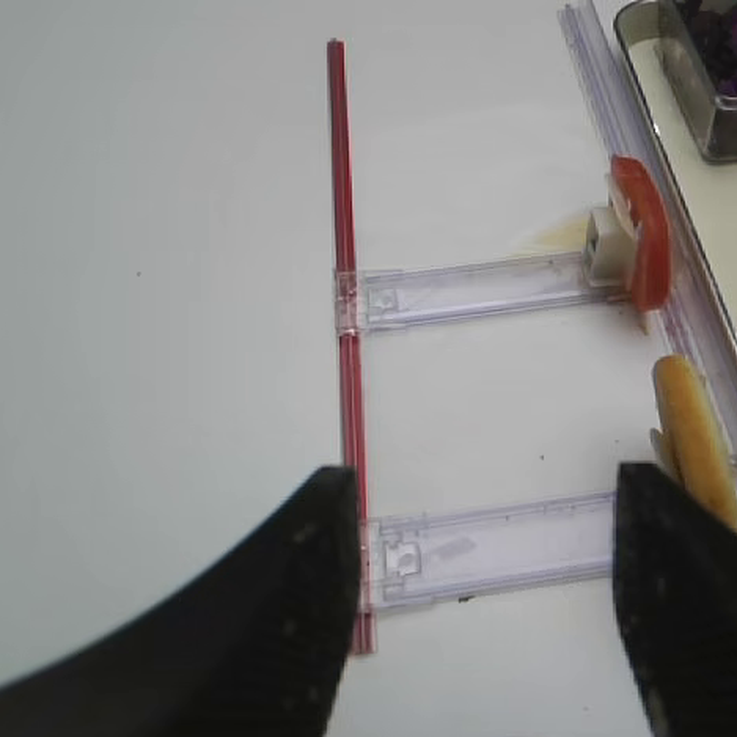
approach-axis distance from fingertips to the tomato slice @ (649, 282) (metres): 0.247
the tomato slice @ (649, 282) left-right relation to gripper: right
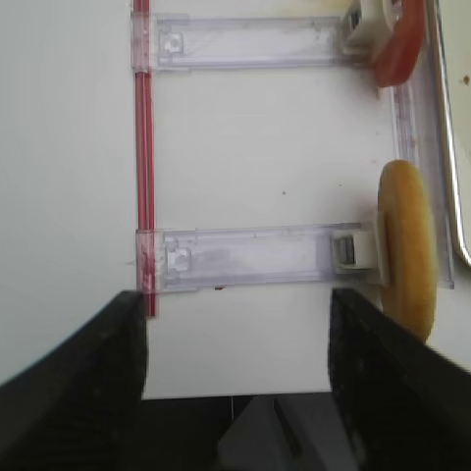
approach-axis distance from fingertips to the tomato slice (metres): 0.181
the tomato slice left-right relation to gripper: right
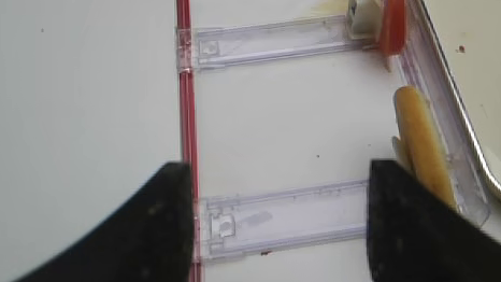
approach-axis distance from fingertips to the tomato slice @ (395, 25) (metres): 0.244
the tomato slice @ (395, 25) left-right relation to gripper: right
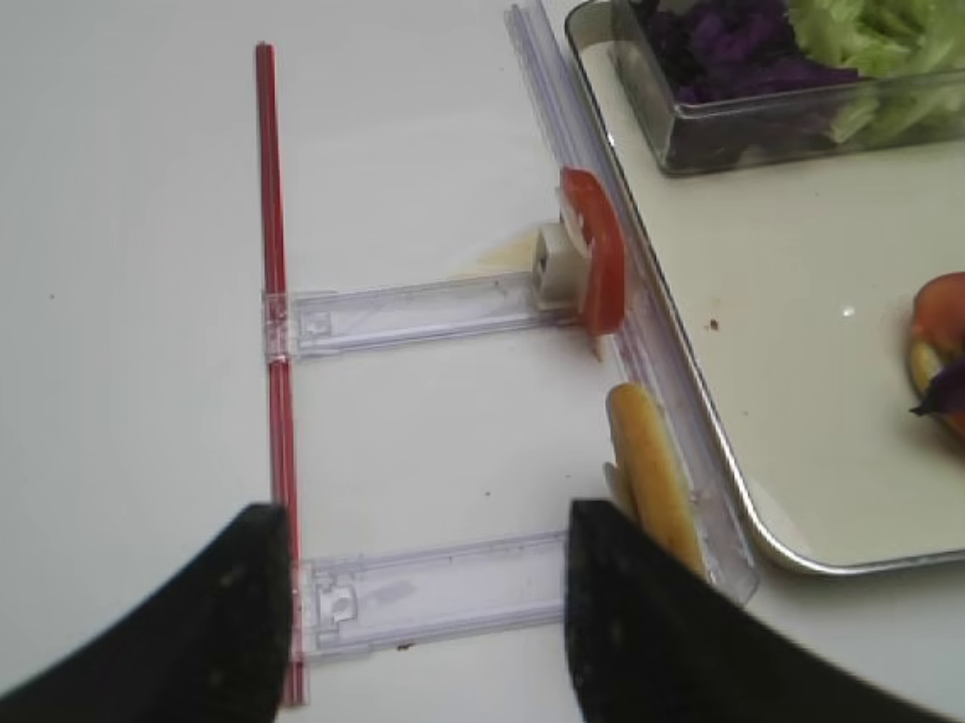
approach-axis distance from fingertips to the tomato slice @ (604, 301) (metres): 0.245
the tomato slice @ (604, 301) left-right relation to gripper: right
